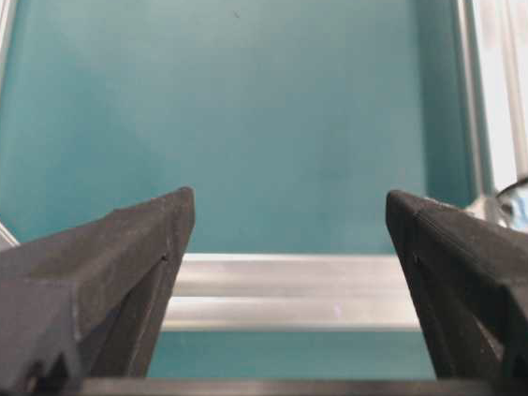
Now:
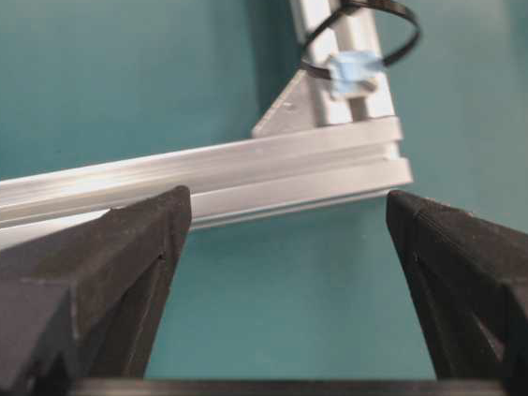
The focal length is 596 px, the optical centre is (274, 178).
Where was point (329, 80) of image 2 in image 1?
[510, 214]
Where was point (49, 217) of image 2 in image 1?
[233, 297]
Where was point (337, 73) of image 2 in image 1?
[518, 210]
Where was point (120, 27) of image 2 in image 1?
[309, 130]
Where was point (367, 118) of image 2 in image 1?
out of view
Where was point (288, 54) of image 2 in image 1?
[460, 179]
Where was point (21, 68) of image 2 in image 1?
[217, 153]
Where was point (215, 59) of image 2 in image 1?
[392, 173]
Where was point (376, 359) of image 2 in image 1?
out of view
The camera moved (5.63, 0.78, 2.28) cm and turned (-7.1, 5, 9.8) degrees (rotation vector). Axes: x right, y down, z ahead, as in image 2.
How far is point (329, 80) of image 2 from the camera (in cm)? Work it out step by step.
Match in image 1: (510, 214)
Lens distortion: small
Corrected for the turn = (510, 214) rotated by (7.1, -5, -9.8) degrees = (449, 105)
Disparity in x = 449 − 329 = 120 px
Pixels from centre = 449 − 274 = 175 px
Depth = (focal length × move right − pixels from centre × move ahead) / disparity = (596 × 5.63 − 175 × 2.28) / 120 = (3355.48 − 399) / 120 = 2956.48 / 120 = 24.6 cm
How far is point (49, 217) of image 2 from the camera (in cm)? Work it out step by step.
Match in image 1: (233, 297)
Lens distortion: small
Corrected for the turn = (233, 297) rotated by (7.1, -5, -9.8) degrees = (196, 232)
Disparity in x = 196 − 49 = 147 px
Pixels from centre = 196 − 274 = -78 px
Depth = (focal length × move right − pixels from centre × move ahead) / disparity = (596 × 5.63 − (-78) × 2.28) / 147 = (3355.48 − (-177.84)) / 147 = 3533.32 / 147 = 24.0 cm
